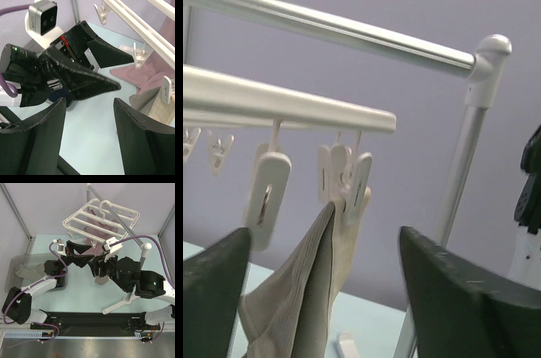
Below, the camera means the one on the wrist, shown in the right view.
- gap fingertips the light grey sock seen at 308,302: 61 mm
